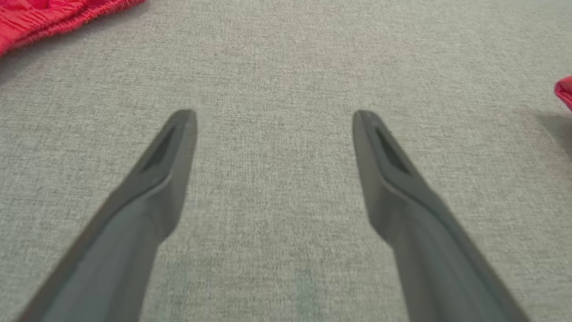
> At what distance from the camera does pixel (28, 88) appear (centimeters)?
18.1 centimeters
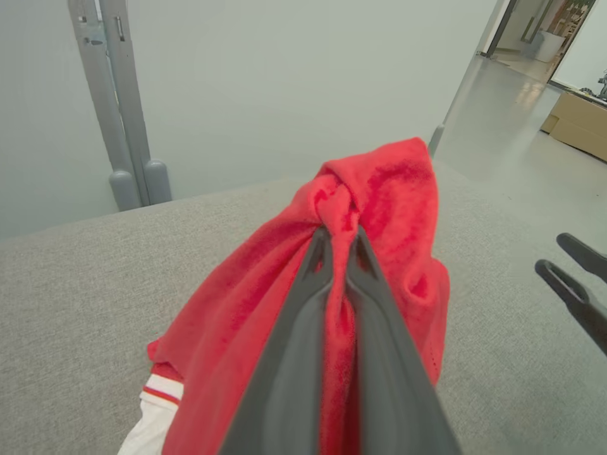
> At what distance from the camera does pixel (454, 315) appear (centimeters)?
31.2 centimeters
